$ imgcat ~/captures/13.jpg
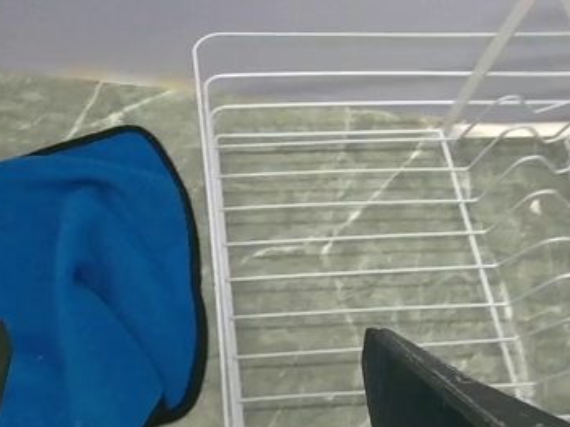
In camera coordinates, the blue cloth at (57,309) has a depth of 40.6 cm.
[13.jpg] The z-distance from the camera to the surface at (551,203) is 56.9 cm.
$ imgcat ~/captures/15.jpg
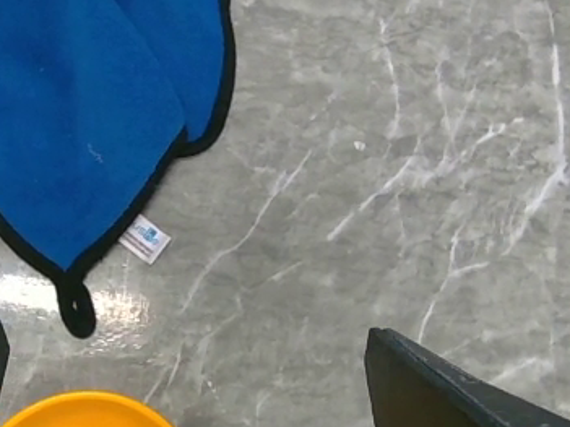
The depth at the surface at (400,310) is 40.4 cm.
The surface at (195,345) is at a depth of 36.3 cm.
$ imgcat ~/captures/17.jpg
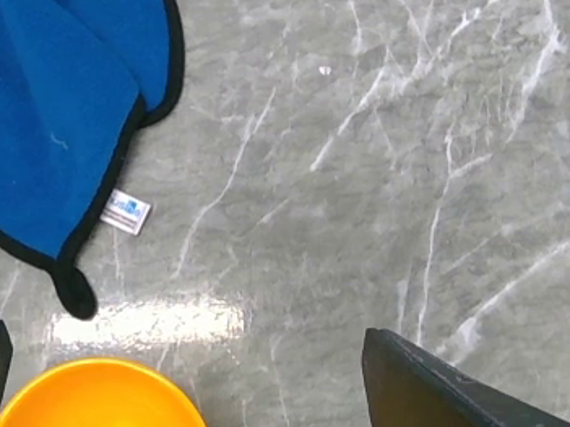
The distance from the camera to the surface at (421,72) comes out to 41.6 cm.
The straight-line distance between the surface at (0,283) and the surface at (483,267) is 28.3 cm.
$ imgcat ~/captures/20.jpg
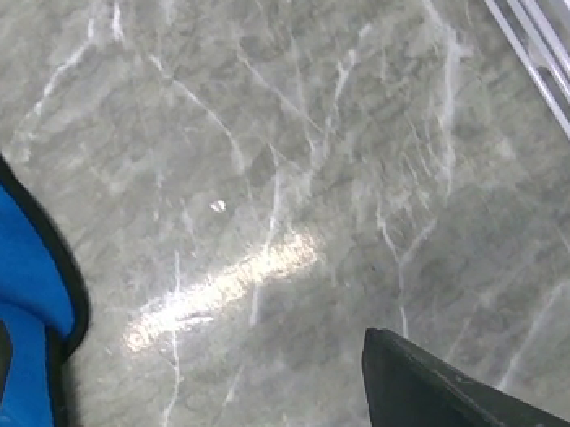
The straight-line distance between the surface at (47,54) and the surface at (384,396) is 30.9 cm.
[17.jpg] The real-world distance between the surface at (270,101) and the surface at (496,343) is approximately 19.5 cm.
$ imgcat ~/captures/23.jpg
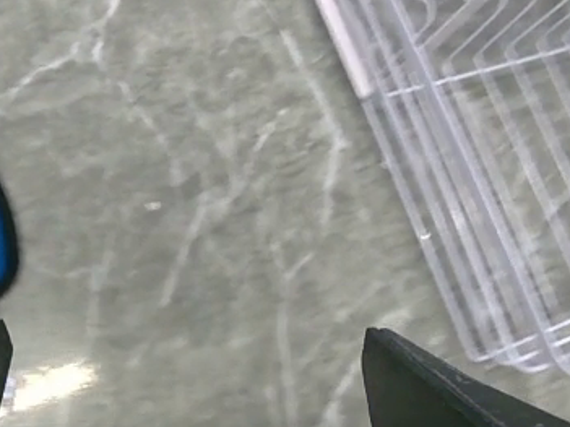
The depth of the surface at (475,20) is 54.7 cm.
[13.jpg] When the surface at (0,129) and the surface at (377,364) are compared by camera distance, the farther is the surface at (0,129).
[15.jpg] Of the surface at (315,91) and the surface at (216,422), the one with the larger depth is the surface at (315,91).
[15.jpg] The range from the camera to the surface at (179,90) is 38.8 cm.
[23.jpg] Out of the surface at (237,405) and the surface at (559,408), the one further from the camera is the surface at (559,408).
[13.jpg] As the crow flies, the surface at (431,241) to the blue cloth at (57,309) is 29.8 cm.
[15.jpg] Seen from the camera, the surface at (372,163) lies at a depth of 42.3 cm.
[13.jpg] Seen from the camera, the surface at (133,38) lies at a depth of 54.9 cm.
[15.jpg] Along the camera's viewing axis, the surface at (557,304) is 43.6 cm out.
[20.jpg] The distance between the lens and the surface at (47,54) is 36.3 cm.
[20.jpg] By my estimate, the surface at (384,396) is 13.1 cm from the camera.
